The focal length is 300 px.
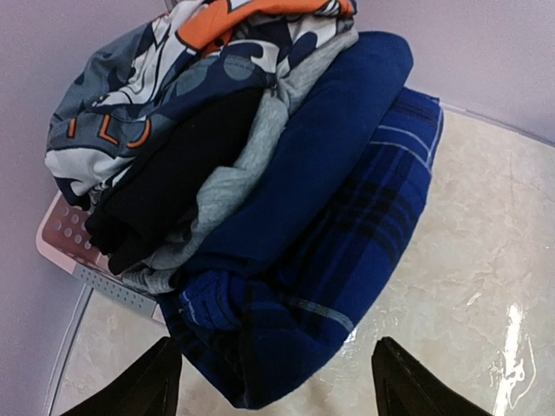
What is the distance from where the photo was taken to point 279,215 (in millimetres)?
121

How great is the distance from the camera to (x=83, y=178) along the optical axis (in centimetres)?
14.3

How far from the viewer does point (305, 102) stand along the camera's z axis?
0.558 ft

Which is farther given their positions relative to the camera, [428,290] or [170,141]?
[428,290]

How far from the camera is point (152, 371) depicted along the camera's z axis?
2.75 inches

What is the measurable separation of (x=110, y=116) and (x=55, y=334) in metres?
0.252

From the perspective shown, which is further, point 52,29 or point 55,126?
point 52,29

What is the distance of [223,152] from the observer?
0.144 meters

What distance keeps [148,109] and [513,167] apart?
39.6 centimetres

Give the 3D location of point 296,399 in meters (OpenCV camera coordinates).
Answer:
(0.017, 0.158, 0.203)

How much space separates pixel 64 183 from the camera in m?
0.145

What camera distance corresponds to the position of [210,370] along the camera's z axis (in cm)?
11.8

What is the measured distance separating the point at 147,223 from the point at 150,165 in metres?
0.027

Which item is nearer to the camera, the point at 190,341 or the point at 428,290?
the point at 190,341

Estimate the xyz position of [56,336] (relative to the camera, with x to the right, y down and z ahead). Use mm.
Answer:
(-234, 143, 233)

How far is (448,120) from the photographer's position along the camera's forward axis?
0.326m

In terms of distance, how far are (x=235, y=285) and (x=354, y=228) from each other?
0.055m
